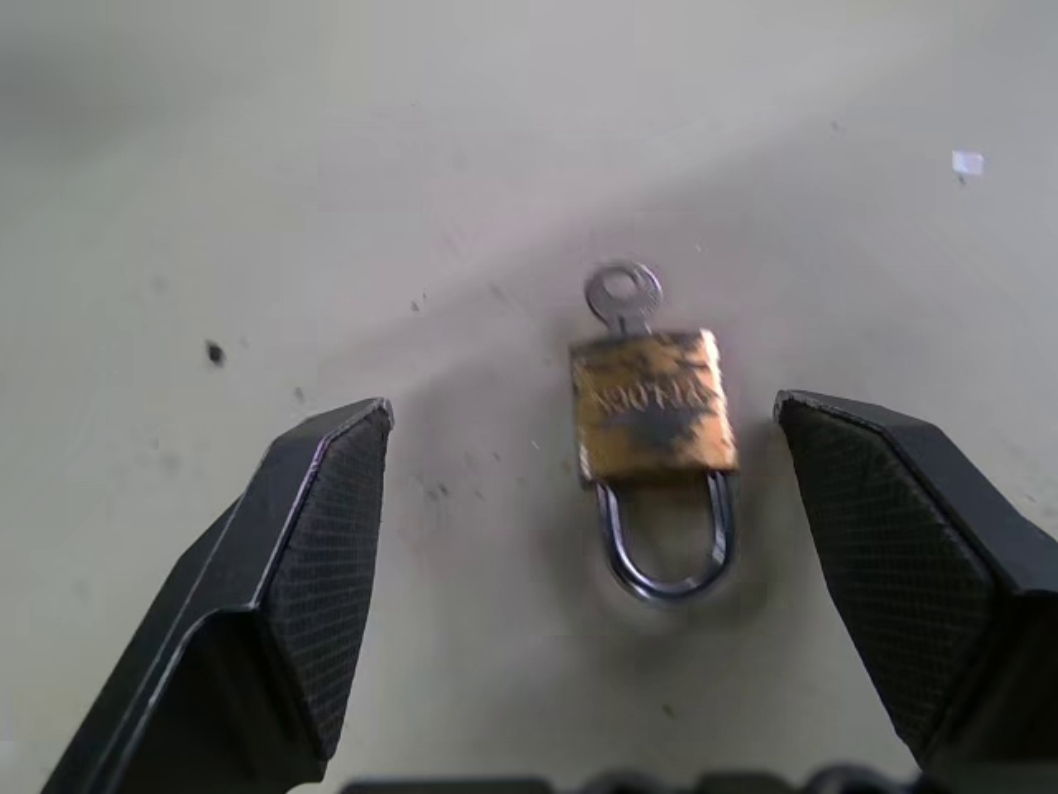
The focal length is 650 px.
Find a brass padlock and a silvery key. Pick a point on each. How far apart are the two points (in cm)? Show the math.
Brass padlock: pixel (653, 427), depth ≈ 9.7 cm
Silvery key: pixel (624, 300), depth ≈ 11.3 cm
Offset in the image plane ≈ 2.1 cm
Depth offset = 11.3 - 9.7 = 1.6 cm
Total distance = √(offset in the image plane² + depth offset²) = √(2.1² + 1.6²) = 2.6 cm
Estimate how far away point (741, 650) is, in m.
0.091
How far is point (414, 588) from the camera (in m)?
0.102
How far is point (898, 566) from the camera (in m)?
0.070
